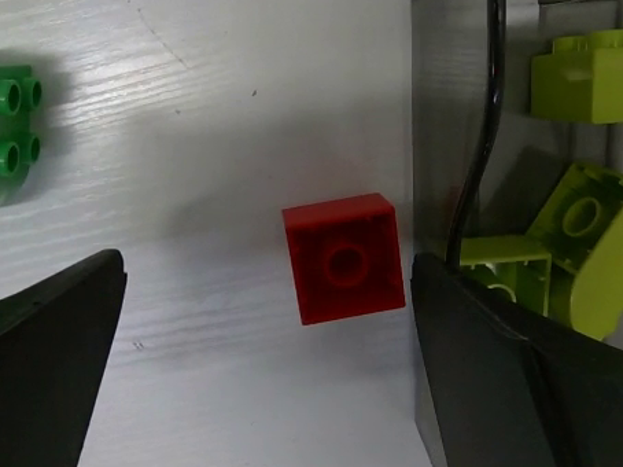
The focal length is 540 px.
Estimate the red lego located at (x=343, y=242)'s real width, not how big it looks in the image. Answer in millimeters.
31 millimeters
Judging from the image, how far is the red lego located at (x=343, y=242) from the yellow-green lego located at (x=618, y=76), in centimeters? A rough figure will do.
8 centimeters
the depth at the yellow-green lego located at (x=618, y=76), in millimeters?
136 millimeters
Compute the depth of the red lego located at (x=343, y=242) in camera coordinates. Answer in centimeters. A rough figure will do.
16 centimeters
